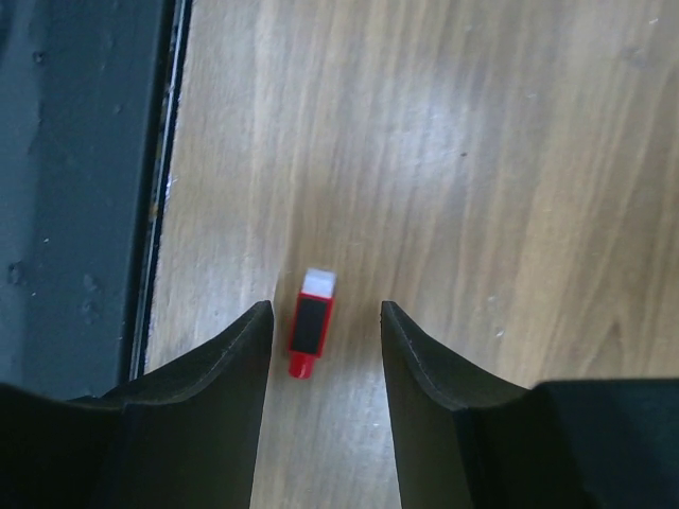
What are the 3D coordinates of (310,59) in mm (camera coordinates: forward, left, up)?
(153, 12, 72)

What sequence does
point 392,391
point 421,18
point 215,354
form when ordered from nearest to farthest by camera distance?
1. point 215,354
2. point 392,391
3. point 421,18

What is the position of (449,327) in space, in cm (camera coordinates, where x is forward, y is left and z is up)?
(16.6, -4.3, -2.8)

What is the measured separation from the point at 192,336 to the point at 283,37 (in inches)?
4.69

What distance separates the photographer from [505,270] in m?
0.16

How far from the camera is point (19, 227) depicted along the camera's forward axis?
15.8cm

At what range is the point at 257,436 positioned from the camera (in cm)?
12.2

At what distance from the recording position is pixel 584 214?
0.529 feet

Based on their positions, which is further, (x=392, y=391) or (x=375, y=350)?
(x=375, y=350)

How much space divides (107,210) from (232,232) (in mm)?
49

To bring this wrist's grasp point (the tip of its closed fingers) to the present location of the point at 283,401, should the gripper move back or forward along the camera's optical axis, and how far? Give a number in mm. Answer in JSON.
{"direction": "forward", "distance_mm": 20}

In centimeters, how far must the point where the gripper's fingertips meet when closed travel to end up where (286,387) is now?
4.2

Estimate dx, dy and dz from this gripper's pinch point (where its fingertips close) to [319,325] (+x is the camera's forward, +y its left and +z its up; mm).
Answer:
(4, 2, -5)

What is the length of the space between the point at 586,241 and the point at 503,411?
0.477 ft

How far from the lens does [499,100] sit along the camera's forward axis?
15.5cm

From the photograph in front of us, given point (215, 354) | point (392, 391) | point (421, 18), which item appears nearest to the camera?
point (215, 354)

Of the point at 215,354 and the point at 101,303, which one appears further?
the point at 101,303

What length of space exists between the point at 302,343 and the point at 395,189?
6.7cm

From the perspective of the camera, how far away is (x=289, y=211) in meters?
0.16

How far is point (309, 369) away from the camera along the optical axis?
0.16 meters

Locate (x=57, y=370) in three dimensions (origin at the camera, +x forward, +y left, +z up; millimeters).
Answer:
(166, 115, -46)

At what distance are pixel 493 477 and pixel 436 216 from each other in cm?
12.1

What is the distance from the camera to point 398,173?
15.8cm

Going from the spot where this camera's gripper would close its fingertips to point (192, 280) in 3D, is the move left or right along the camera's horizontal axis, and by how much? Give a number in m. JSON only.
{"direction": "left", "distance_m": 0.052}

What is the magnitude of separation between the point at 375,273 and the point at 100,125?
11.8 centimetres

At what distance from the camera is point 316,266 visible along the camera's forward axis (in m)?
0.16

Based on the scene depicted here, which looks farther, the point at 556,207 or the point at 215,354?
the point at 556,207
